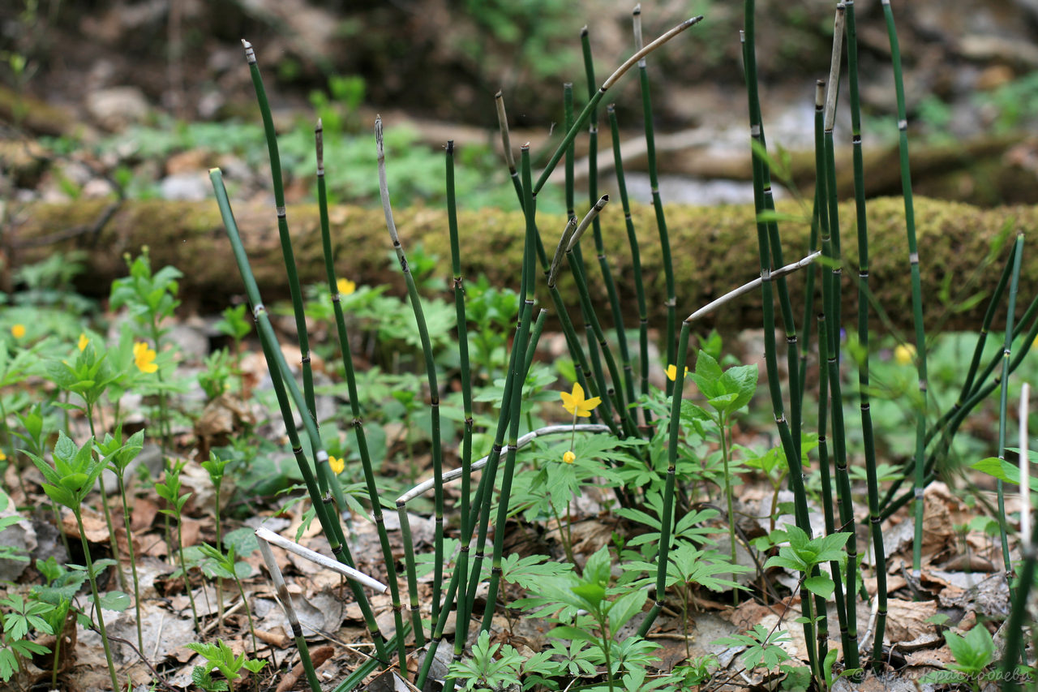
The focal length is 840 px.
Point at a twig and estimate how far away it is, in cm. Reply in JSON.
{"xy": [484, 459], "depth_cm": 47.7}
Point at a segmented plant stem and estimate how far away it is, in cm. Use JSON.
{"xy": [356, 399], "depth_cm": 43.2}
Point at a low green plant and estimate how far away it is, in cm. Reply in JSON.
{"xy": [71, 496], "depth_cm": 42.9}
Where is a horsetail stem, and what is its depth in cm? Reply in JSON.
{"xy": [836, 362], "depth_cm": 42.6}
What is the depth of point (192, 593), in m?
0.59
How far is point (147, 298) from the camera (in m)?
0.67
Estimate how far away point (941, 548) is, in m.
0.63
